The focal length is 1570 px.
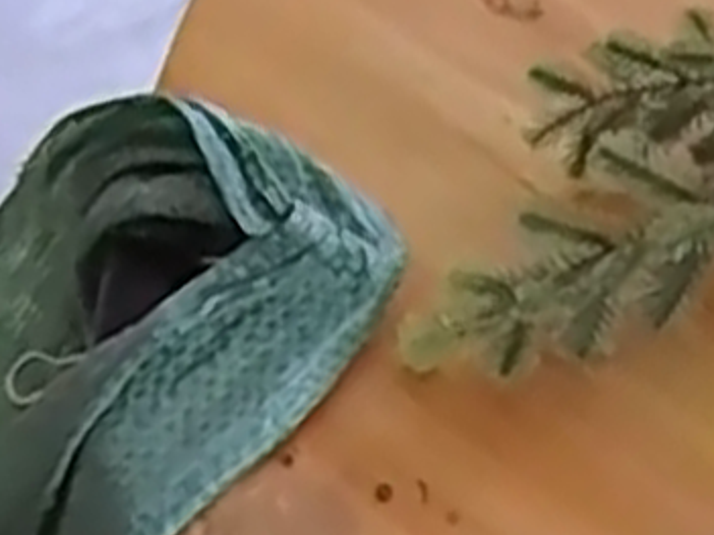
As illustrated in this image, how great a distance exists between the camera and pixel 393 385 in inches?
15.30

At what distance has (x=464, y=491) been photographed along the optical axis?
36.3cm

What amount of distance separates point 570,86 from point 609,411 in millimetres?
101

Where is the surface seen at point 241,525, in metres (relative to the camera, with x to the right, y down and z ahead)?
(-0.027, 0.060, 0.359)

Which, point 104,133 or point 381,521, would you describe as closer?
point 381,521

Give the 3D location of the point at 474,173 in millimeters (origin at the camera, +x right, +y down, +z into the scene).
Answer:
(35, -28, 469)

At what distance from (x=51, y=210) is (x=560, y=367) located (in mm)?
191

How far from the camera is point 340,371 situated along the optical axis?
0.384 metres

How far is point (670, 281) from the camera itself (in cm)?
39.2

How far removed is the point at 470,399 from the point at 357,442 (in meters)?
0.031

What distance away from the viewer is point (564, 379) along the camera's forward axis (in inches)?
15.23

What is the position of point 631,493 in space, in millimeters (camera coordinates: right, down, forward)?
(64, 52, 360)

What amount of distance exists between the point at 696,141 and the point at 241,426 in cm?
15.0

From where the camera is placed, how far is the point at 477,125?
486mm

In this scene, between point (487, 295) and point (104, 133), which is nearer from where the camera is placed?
point (487, 295)

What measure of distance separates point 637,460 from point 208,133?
147 millimetres

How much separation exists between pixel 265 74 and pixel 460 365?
143 millimetres

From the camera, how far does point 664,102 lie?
0.434 m

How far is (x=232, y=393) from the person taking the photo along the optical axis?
1.231ft

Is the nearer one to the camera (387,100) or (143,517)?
(143,517)

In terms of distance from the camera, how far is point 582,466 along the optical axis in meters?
0.367
